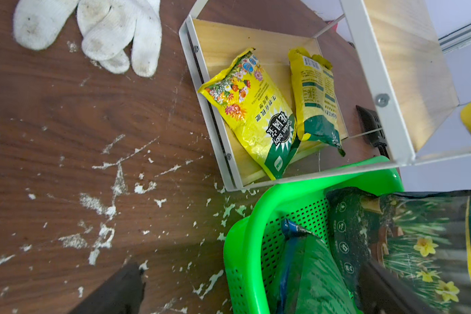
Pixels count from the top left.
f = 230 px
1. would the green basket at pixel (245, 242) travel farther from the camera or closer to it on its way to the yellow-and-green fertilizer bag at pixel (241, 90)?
farther
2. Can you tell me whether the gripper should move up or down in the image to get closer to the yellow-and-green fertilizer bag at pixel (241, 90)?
up
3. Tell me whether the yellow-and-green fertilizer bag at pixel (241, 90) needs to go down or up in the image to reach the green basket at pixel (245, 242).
down
